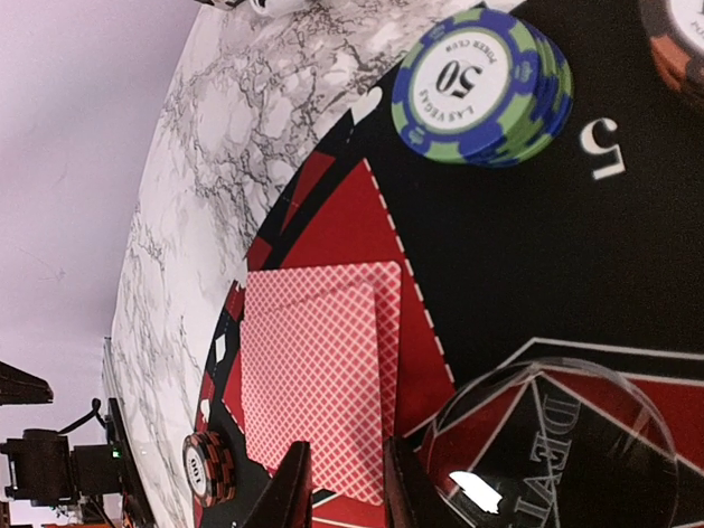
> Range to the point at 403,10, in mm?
About 120 millimetres from the camera.
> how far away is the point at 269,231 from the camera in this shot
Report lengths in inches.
Roughly 6.3 inches from the viewpoint.
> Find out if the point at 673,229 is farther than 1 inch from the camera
Yes.
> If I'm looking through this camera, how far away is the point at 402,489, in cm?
Depth: 6.9 centimetres.
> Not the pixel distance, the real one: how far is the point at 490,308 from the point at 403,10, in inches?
Somewhere around 4.3 inches.
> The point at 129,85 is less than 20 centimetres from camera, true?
No.
